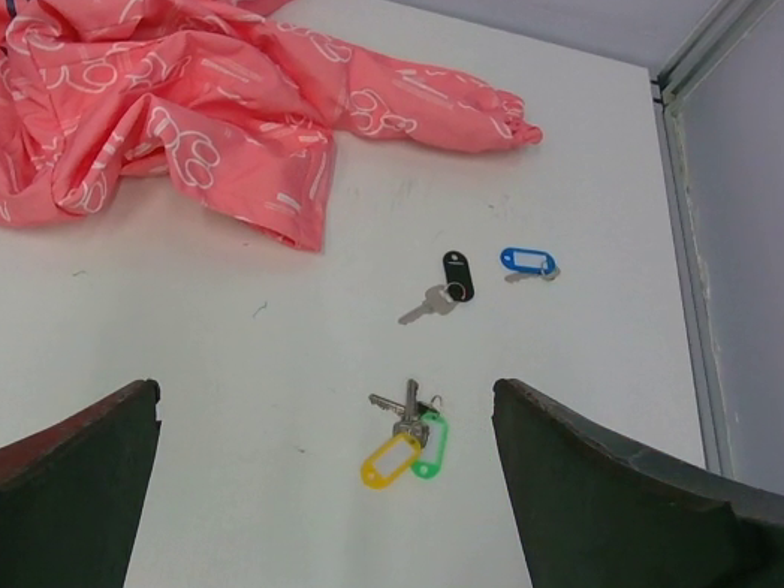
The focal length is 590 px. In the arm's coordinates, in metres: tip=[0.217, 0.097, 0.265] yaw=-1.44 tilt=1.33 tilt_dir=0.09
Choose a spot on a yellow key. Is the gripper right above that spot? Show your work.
Yellow key: pixel (395, 457)
Spot straight below the gripper: (265, 514)
Offset right in the picture ≈ 0.089 m
Offset up in the picture ≈ 0.040 m
Picture right, in the arm's axes = (cos(yaw), sin(yaw)) = (cos(-1.44), sin(-1.44)) = (0.130, -0.991)
Picture up, in the arm's axes = (-sin(yaw), cos(yaw)) = (0.991, 0.130)
Move = offset right * picture right + offset up * picture up = 0.089 * (0.130, -0.991) + 0.040 * (0.991, 0.130) = (0.051, -0.083) m
Target = tip + move = (0.217, 0.097) + (0.051, -0.083) = (0.268, 0.014) m
Length of the move = sqrt(0.051^2 + (-0.083)^2) = 0.097 m
Lined up (within 0.02 m)? 0.097 >= 0.02, so no
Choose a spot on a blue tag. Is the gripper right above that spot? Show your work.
Blue tag: pixel (518, 261)
Spot straight below the gripper: (265, 514)
Offset right in the picture ≈ 0.207 m
Offset up in the picture ≈ 0.212 m
Picture right, in the arm's axes = (cos(yaw), sin(yaw)) = (cos(-1.44), sin(-1.44)) = (0.130, -0.991)
Picture up, in the arm's axes = (-sin(yaw), cos(yaw)) = (0.991, 0.130)
Move = offset right * picture right + offset up * picture up = 0.207 * (0.130, -0.991) + 0.212 * (0.991, 0.130) = (0.237, -0.178) m
Target = tip + move = (0.217, 0.097) + (0.237, -0.178) = (0.454, -0.081) m
Length of the move = sqrt(0.237^2 + (-0.178)^2) = 0.296 m
Lined up (within 0.02 m)? 0.296 >= 0.02, so no
